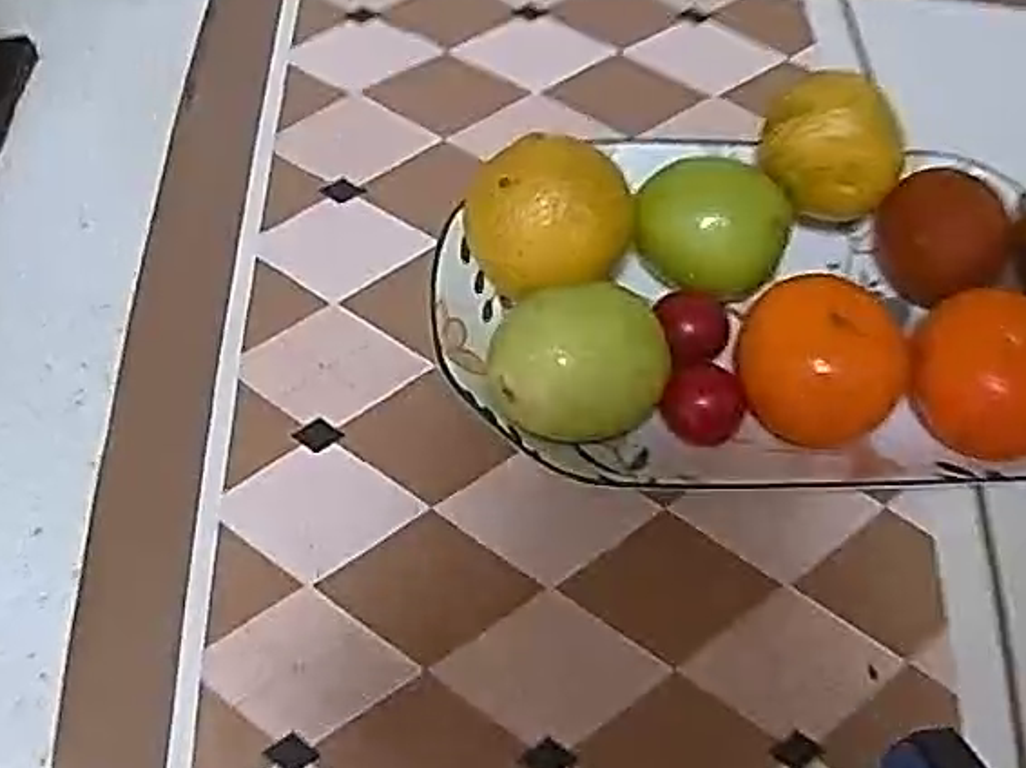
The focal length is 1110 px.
Reading the picture like a line of English text, which of the large green fruit @ column 577, row 359 or the orange @ column 829, row 359 would you reach last?
the orange
If I exchange the positions of the large green fruit @ column 577, row 359 and the orange @ column 829, row 359, which way does the large green fruit @ column 577, row 359 travel in this photo, right or left?
right
